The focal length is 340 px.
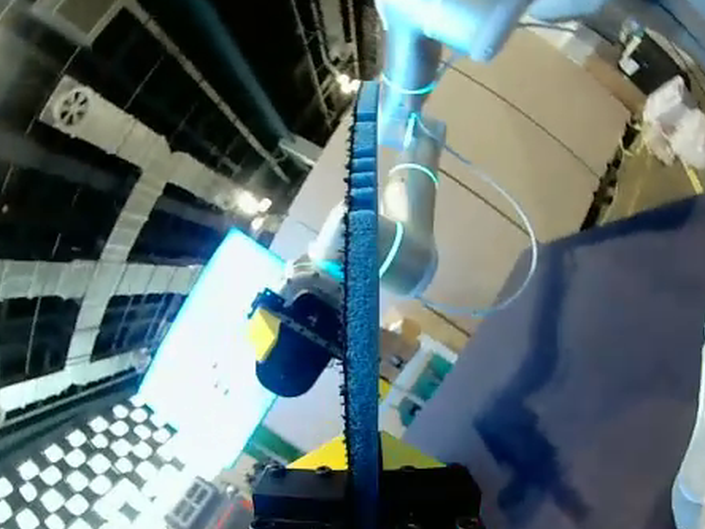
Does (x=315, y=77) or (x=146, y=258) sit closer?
(x=146, y=258)

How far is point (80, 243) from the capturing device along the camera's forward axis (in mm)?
3595

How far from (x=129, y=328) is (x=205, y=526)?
477.4 cm

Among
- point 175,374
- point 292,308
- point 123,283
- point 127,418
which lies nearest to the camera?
point 292,308

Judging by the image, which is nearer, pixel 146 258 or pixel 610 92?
pixel 610 92

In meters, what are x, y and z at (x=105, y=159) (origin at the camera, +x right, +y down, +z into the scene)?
(-3.241, -1.491, 3.404)

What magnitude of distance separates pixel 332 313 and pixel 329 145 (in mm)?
2097

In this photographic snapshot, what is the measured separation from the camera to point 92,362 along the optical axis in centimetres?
476.6

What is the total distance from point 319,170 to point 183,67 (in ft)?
11.315

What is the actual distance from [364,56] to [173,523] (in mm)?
8031

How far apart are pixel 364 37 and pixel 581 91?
5259 millimetres

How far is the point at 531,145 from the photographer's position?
6.826 ft

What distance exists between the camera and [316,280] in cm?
41.1

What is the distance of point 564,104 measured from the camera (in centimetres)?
203.2

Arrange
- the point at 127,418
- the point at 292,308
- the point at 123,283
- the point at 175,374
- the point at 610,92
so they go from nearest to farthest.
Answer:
the point at 292,308
the point at 175,374
the point at 610,92
the point at 123,283
the point at 127,418

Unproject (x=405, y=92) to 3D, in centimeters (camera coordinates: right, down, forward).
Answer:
(7.6, -25.9, 45.4)

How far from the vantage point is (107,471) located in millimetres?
4156

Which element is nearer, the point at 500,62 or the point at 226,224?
the point at 500,62

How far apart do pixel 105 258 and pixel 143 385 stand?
3920 millimetres

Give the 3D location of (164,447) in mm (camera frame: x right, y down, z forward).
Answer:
(-3902, 3551, 5297)

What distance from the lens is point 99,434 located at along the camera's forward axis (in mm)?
4670

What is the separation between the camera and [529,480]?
13.60 inches

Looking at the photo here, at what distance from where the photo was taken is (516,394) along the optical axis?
537mm
